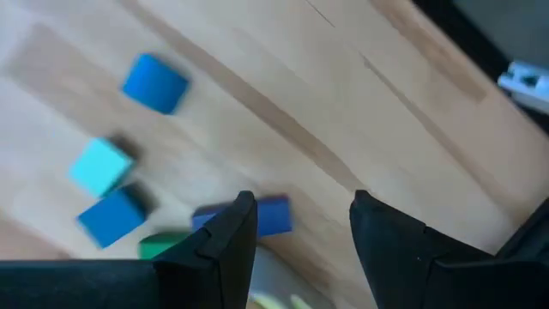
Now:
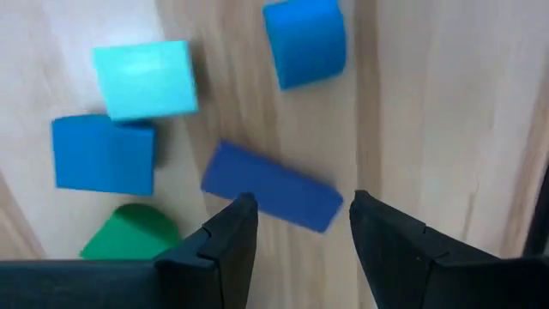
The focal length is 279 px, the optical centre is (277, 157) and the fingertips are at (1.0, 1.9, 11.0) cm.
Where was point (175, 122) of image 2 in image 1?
[140, 179]
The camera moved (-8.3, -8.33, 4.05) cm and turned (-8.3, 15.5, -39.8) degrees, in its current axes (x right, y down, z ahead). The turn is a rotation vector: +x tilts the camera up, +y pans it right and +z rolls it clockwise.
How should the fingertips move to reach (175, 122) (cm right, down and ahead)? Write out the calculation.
Same point in image 1: (140, 179)
Lens distortion: small
With the camera's turn undone = (140, 179) rotated by (8.3, -15.5, 39.8) degrees = (68, -1)
Shift in y = -1 - 122 = -123 px
Pixels from centre = -1 - 157 = -158 px
Depth = (focal length * move down - pixels from centre * move ahead) / shift = (279 * (-8.33) - (-158) * 4.05) / (-123) = (-2324.07 - (-639.9)) / (-123) = -1684.17 / (-123) = 13.7 cm
Right of the camera = (x - centre x) * depth / focal length = (175 - 277) * 13.7 / 279 = -5.0 cm
Down from the camera = (y - centre y) * depth / focal length = (122 - 157) * 13.7 / 279 = -1.7 cm
From the fingertips = (right, down, depth) - fingertips = (-5.0, -1.7, 13.7) - (1.0, 1.9, 11.0) = (-6.0, -3.6, 2.7) cm
Would closing now pinch that exact spot? no
